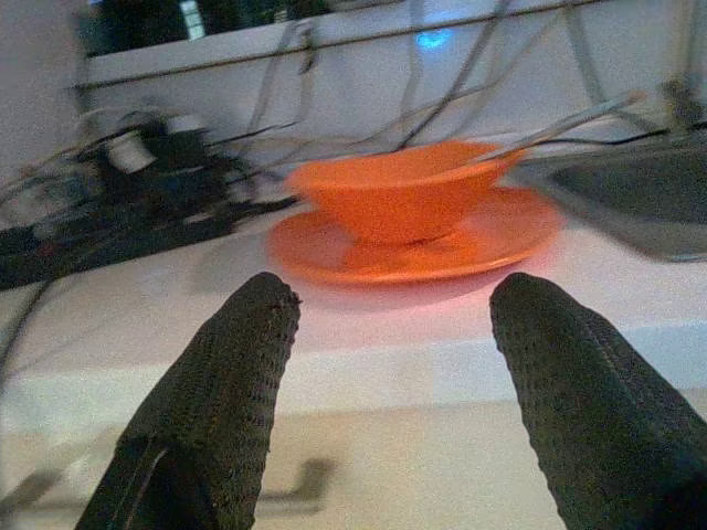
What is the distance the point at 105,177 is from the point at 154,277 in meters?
0.31

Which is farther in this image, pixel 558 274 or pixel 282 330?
pixel 558 274

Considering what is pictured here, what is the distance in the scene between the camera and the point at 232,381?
0.221ft

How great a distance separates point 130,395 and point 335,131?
1.802ft

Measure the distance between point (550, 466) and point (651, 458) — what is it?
25 millimetres

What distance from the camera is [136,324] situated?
0.30 m

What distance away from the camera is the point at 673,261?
26.8cm

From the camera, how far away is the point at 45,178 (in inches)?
24.47

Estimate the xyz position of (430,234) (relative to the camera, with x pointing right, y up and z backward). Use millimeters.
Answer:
(55, 25, -339)

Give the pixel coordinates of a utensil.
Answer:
(562,123)

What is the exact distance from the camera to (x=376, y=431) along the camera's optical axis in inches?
9.53

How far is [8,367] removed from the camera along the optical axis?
26.4cm

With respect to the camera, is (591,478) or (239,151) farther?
(239,151)

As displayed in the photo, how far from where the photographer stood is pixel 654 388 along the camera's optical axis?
0.06 metres

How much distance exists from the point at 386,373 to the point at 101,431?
16.6cm

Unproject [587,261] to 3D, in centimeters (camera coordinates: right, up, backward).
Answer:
(14.8, 0.4, -28.8)

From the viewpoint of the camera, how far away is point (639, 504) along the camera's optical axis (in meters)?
0.06

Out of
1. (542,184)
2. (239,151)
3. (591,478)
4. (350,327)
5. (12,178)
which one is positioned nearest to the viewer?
(591,478)
